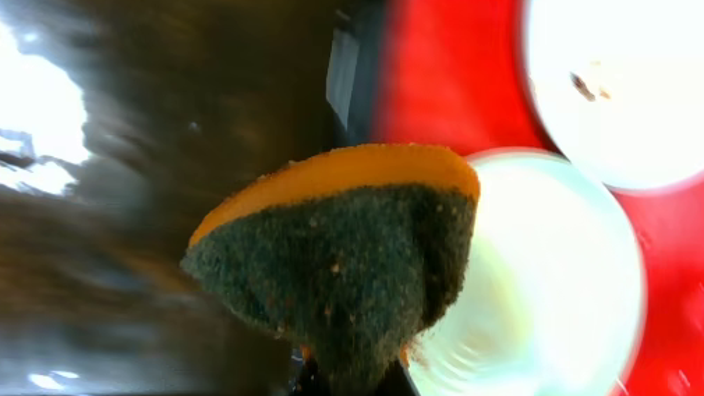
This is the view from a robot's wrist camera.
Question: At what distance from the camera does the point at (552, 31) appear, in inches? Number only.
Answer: 9.4

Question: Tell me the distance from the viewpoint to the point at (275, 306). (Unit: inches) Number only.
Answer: 3.2

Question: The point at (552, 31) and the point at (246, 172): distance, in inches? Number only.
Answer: 6.9

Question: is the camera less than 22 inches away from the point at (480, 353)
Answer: Yes

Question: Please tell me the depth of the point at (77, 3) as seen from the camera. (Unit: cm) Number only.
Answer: 18.2

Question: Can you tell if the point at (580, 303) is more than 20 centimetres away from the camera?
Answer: Yes

